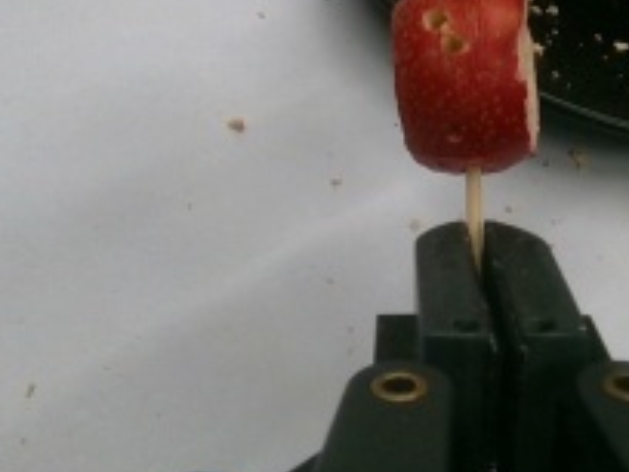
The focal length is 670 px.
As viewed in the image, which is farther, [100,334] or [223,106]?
[223,106]

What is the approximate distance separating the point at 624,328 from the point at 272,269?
87mm

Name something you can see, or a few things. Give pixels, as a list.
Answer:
- skewer (470,202)

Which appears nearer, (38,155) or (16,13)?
(38,155)

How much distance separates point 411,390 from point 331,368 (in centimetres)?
7.6

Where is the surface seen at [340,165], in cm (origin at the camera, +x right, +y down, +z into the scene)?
(0.8, -1.9, 18.2)

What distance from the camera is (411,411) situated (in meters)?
0.07

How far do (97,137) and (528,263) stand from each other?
0.13 meters

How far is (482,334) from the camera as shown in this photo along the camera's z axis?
0.253 ft

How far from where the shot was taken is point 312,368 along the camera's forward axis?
0.15 m

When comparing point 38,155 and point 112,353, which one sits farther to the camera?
point 38,155

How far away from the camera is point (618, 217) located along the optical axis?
176 millimetres

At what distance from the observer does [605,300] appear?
0.527 ft

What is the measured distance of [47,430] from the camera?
139mm

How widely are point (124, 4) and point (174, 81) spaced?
37mm

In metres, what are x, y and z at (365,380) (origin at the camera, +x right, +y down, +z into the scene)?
(0.006, 0.016, 0.073)

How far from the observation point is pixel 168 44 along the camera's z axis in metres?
0.20

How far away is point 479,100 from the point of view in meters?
0.09
